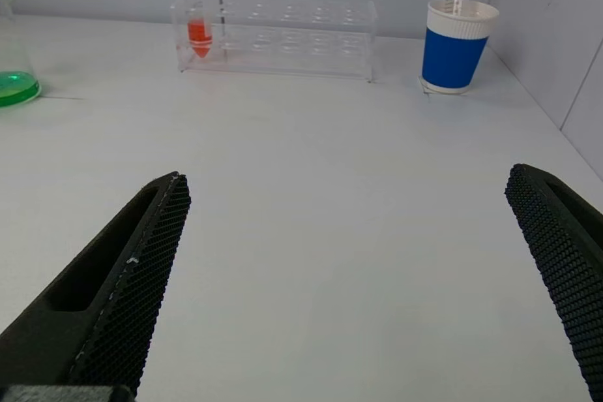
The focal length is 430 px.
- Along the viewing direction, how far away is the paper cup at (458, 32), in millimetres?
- approximately 450 millimetres
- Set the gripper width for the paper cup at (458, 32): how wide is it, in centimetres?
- approximately 6.2 centimetres
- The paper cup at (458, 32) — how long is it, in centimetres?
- approximately 10.8 centimetres
